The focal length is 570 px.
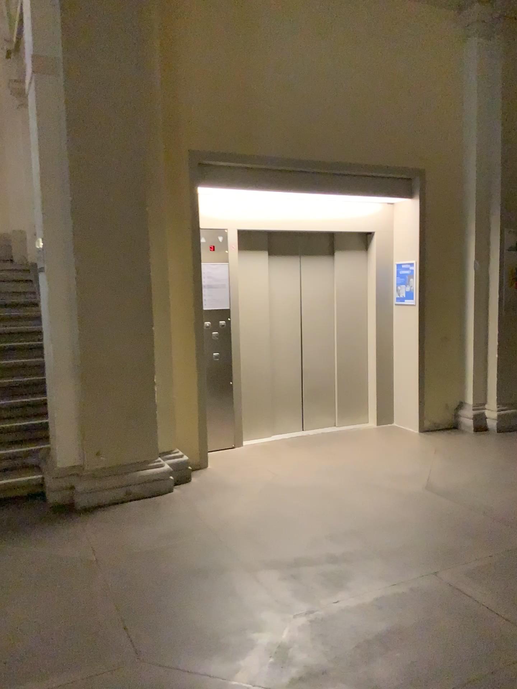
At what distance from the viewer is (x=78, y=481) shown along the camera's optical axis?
4.18 metres

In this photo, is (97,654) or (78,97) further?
(78,97)

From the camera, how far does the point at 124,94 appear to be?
4137 mm

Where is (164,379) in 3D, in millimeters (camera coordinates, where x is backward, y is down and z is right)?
(-4652, 300, -771)

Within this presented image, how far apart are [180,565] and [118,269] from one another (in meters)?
2.13

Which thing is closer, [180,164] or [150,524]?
[150,524]

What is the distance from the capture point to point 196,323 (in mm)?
4871

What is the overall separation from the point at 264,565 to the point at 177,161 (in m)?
3.24

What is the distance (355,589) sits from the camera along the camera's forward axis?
293 cm

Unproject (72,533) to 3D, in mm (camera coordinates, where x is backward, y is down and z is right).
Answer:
(-3711, 1230, -1206)

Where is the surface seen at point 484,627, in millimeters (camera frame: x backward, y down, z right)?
(-2578, 1277, 1010)

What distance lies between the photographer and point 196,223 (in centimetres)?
488

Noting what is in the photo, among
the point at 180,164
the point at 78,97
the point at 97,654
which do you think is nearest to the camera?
the point at 97,654

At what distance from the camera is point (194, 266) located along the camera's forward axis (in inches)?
190

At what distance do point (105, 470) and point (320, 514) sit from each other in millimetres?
1624

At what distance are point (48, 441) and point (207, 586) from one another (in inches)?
76.0

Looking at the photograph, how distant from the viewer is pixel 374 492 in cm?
425

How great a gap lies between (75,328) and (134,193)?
1083 mm

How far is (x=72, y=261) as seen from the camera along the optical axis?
13.7 ft

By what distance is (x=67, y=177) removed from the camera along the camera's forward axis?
162 inches

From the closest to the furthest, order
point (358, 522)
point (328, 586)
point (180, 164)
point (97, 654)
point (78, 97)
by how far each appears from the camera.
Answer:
point (97, 654)
point (328, 586)
point (358, 522)
point (78, 97)
point (180, 164)

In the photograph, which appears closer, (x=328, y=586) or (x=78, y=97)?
(x=328, y=586)

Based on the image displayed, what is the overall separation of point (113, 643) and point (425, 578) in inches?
62.5
